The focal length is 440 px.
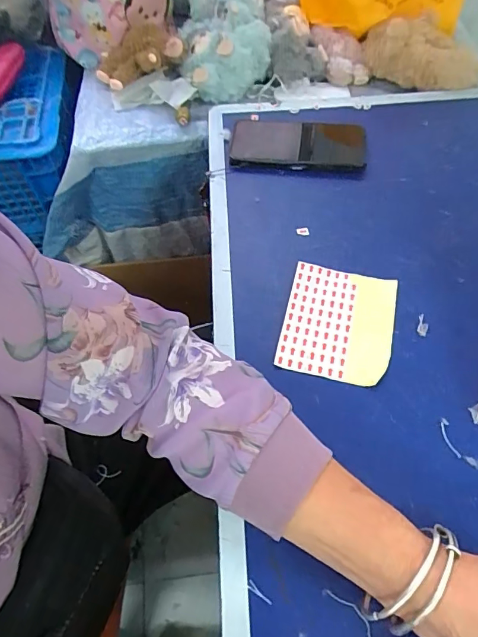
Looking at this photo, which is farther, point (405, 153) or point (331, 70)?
point (331, 70)

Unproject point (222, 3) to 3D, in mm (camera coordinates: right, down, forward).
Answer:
(-24, -447, 617)

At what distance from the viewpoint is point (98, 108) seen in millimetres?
629

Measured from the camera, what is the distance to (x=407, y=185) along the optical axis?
50.1 centimetres

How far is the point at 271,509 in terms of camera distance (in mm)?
286

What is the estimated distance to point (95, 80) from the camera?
25.42 inches

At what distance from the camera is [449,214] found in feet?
1.557

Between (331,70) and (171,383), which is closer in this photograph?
(171,383)

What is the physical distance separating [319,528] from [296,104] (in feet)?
1.744

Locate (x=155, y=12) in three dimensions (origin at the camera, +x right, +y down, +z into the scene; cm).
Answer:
(-12.2, -44.8, 63.7)

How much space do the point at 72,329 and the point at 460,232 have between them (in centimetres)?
40.1

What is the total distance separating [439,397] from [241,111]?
1.407 ft

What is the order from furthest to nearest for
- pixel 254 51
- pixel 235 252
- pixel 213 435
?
pixel 254 51 > pixel 235 252 > pixel 213 435

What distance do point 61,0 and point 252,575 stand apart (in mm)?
743

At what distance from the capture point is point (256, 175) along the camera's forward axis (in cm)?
51.7

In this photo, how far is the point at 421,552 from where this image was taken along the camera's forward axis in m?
0.253

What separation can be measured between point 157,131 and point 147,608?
778mm

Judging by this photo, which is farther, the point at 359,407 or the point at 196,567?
the point at 196,567

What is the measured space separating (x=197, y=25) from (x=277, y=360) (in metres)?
0.526

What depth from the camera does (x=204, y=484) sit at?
0.309 m

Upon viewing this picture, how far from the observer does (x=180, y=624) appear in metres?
0.739

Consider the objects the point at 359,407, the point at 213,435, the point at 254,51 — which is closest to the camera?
the point at 213,435

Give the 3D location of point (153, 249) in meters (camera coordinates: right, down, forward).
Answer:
(-0.149, -0.121, 0.764)
